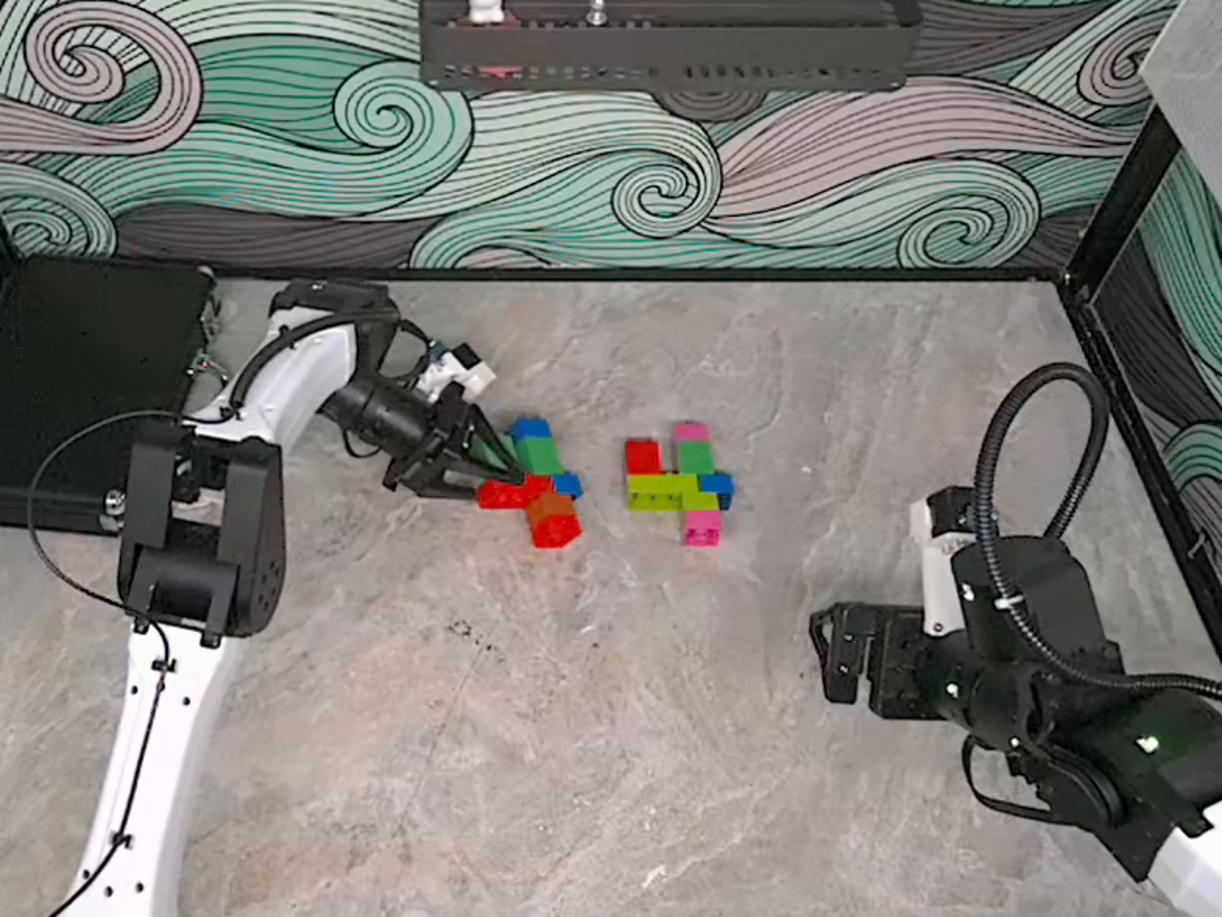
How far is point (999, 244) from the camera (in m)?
1.257
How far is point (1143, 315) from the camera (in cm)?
118.0
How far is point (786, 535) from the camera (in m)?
1.027
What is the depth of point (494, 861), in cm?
84.4
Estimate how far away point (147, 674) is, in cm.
69.5
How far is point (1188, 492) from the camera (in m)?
1.105
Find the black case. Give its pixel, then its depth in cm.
(78, 365), 109.2 cm
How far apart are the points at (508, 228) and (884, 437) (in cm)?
44.2
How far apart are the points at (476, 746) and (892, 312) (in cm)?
64.3
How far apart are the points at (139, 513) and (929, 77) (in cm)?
82.9
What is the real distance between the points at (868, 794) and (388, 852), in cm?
37.1
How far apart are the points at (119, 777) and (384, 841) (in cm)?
24.7
